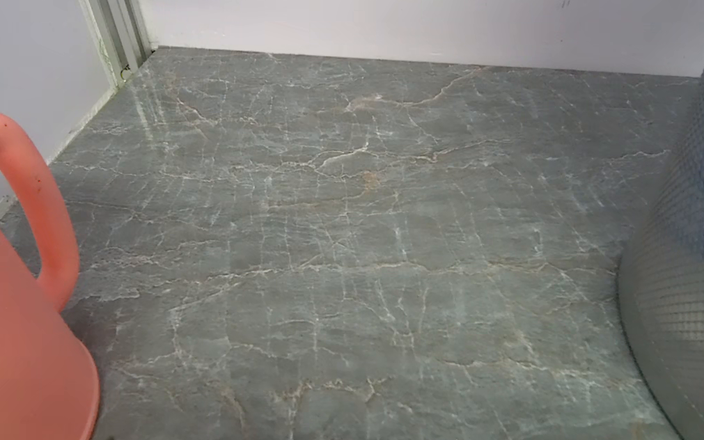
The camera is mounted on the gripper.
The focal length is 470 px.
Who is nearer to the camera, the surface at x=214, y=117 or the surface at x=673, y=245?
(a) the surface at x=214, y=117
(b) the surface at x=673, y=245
b

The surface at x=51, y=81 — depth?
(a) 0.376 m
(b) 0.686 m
a

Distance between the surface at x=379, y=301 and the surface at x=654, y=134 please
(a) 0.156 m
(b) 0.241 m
b

